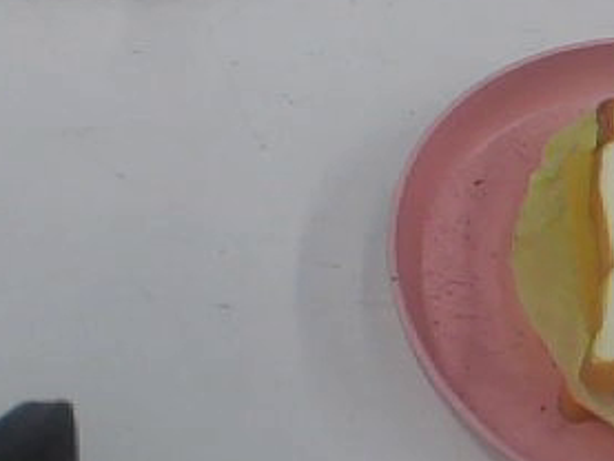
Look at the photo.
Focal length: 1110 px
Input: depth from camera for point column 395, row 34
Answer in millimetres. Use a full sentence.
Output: In this image, the depth of point column 395, row 34 is roughly 511 millimetres.
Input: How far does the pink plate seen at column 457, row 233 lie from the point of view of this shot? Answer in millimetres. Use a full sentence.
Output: From the lens, the pink plate seen at column 457, row 233 is about 430 millimetres away.
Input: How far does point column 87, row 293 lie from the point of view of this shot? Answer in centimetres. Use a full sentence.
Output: From the lens, point column 87, row 293 is about 43.7 centimetres away.
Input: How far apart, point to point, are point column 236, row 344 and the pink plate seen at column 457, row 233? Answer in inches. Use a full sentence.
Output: In the real scene, point column 236, row 344 and the pink plate seen at column 457, row 233 are separated by 3.8 inches, point to point.
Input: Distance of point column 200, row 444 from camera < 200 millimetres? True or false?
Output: False.
